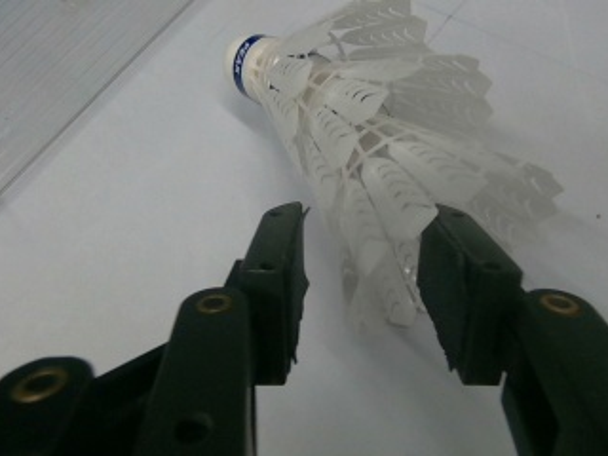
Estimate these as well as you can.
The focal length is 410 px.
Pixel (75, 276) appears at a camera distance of 176 mm.
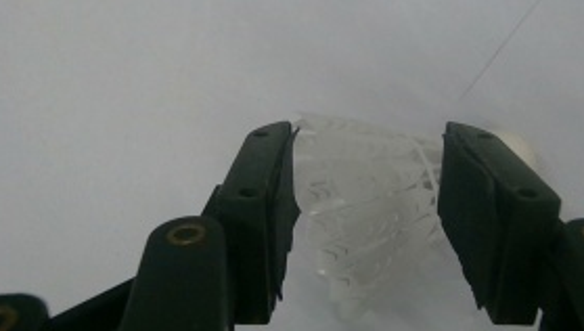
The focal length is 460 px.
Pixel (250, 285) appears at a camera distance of 77 mm.
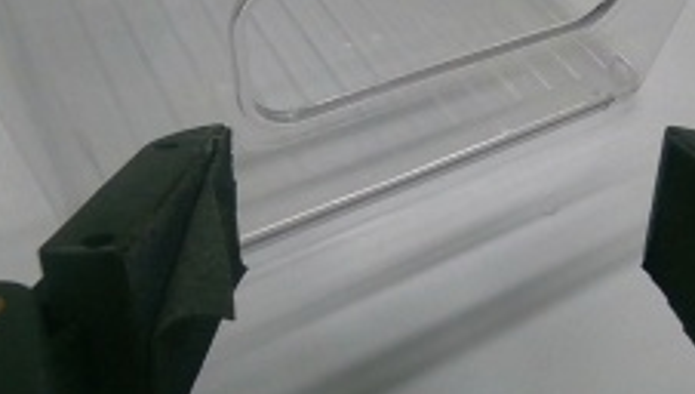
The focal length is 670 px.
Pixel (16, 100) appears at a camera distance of 97 mm.
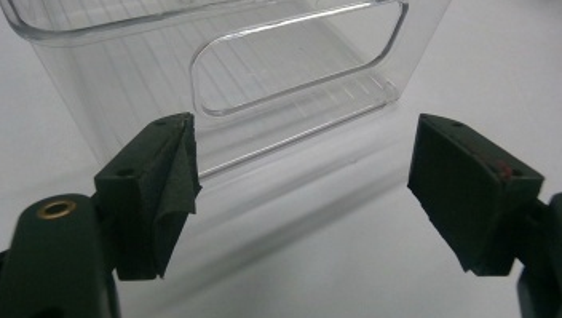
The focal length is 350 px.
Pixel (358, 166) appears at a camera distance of 167 mm.
